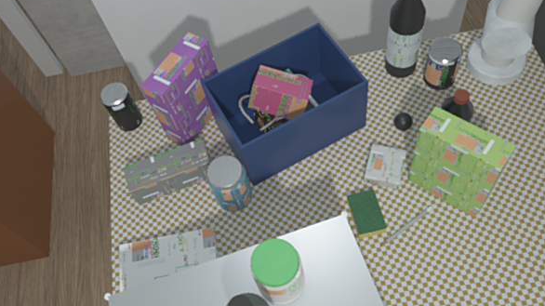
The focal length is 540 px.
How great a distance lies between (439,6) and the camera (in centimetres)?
171.9

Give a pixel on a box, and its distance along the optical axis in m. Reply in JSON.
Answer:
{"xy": [385, 166], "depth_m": 1.174}

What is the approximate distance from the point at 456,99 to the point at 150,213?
704 millimetres

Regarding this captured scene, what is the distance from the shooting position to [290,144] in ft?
3.792

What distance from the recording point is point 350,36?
5.796ft

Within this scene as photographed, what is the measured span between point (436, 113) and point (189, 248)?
1.863 ft

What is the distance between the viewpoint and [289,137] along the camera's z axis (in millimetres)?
1130

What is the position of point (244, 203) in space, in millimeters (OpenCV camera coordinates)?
(-62, 110, 1169)

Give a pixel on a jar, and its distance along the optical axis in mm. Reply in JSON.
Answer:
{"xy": [229, 183], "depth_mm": 1089}

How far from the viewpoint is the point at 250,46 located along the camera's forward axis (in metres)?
1.723

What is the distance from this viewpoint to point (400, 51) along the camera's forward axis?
4.066 feet

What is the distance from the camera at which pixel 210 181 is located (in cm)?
109.7

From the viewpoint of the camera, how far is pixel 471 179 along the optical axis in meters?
1.019

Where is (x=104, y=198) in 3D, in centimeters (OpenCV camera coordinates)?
(-73.6, 20.0, 234.2)

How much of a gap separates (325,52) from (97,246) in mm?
1440
